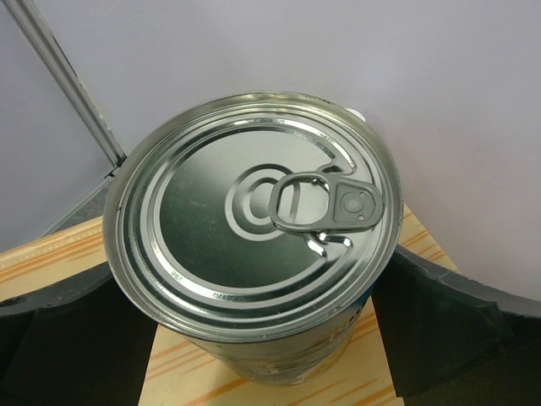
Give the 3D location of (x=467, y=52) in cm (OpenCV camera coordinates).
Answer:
(12.5, -9.7, 20.8)

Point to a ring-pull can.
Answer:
[254,204]

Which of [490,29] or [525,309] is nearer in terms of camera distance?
[525,309]

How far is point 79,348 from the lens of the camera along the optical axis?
0.256ft

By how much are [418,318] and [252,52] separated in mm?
285

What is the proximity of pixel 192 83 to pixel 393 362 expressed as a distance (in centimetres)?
37.9

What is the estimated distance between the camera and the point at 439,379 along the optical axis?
0.275 feet

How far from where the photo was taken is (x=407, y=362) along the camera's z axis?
0.335 ft

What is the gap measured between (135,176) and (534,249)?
1.072 ft

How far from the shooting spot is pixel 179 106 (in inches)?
18.13

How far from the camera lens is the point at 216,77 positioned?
36.7 cm

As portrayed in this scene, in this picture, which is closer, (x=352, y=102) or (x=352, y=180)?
(x=352, y=180)

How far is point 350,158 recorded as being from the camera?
98 mm

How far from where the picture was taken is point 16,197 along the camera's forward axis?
63.9 centimetres

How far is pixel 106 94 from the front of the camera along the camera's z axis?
0.595m

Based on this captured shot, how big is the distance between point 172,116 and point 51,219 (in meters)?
0.430

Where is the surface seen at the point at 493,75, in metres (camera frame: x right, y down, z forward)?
(0.142, -0.082, 0.208)

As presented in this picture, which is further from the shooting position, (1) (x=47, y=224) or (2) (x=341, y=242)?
(1) (x=47, y=224)
